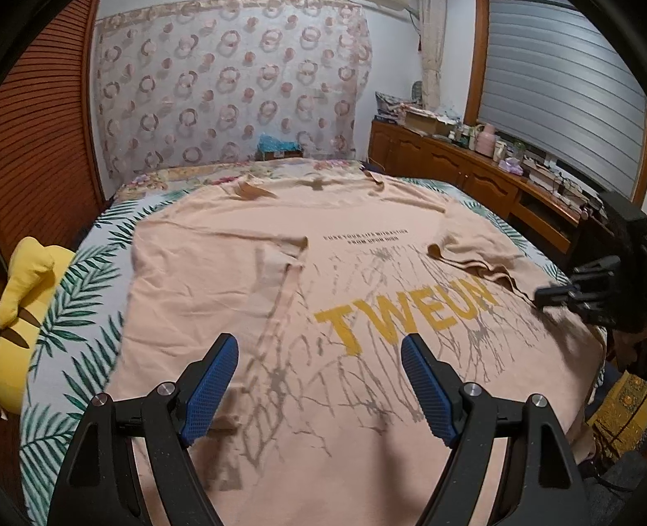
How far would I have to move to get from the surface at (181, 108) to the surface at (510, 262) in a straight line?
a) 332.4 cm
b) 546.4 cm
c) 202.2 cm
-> c
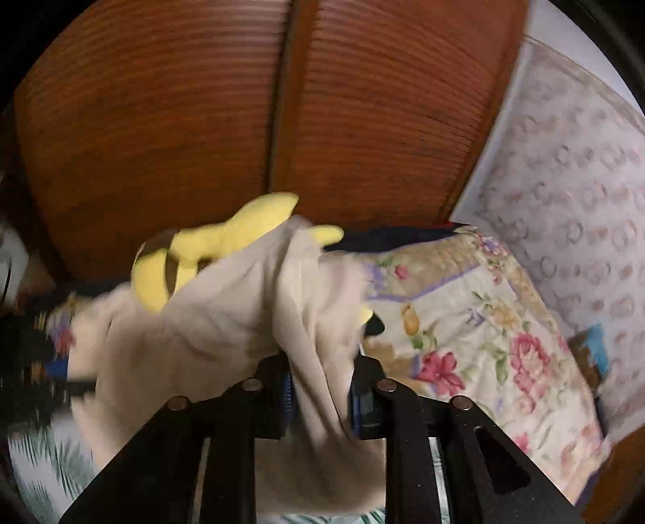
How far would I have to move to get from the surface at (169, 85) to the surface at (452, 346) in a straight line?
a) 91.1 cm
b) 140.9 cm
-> a
